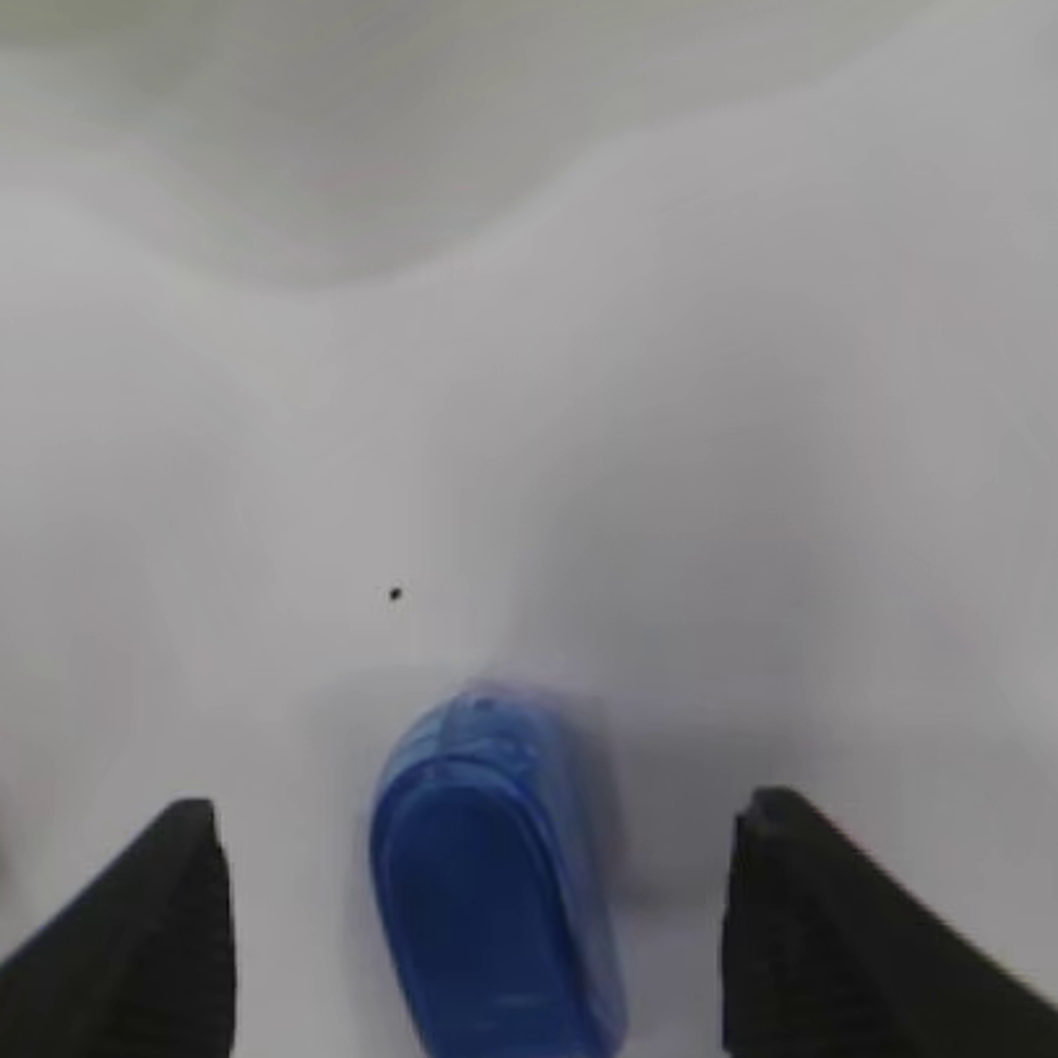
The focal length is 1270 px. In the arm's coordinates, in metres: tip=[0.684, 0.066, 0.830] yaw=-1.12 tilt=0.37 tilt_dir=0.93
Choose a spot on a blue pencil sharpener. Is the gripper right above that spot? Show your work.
Blue pencil sharpener: pixel (496, 882)
Where the gripper would land: (471, 828)
Offset right in the picture ≈ 0.002 m
Offset up in the picture ≈ -0.005 m
Picture right, in the arm's axes = (cos(yaw), sin(yaw)) = (cos(-1.12), sin(-1.12)) = (0.436, -0.900)
Picture up, in the arm's axes = (-sin(yaw), cos(yaw)) = (0.900, 0.436)
Move = offset right × picture right + offset up × picture up = 0.002 × (0.436, -0.900) + (-0.005) × (0.900, 0.436) = (-0.004, -0.004) m
Target = tip + move = (0.684, 0.066) + (-0.004, -0.004) = (0.680, 0.062) m
Distance to move = √((-0.004)² + (-0.004)²) = 0.006 m
Lined up (within 0.02 m)? 0.006 < 0.02, so yes
